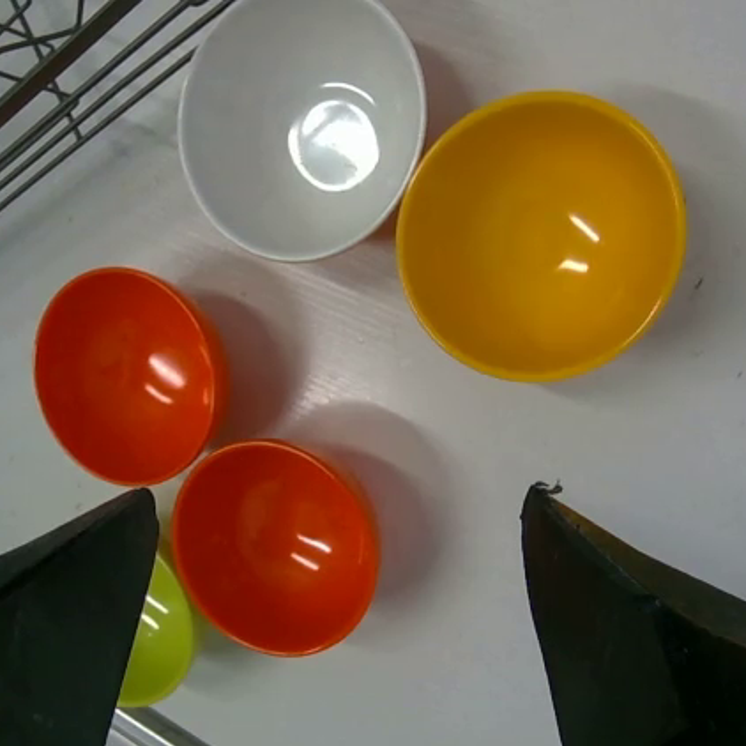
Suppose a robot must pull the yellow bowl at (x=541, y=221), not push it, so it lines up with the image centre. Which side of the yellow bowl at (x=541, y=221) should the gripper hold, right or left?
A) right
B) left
B
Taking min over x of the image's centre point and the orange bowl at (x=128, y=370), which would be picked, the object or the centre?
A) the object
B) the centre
A
